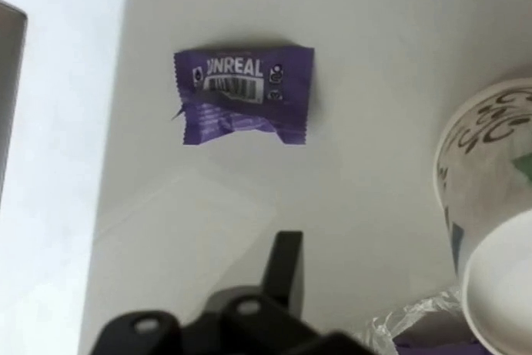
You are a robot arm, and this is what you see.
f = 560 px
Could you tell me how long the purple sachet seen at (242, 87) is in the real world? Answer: about 67 mm
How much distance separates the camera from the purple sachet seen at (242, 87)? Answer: about 281 mm
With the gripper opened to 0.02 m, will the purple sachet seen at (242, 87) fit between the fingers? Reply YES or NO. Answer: NO
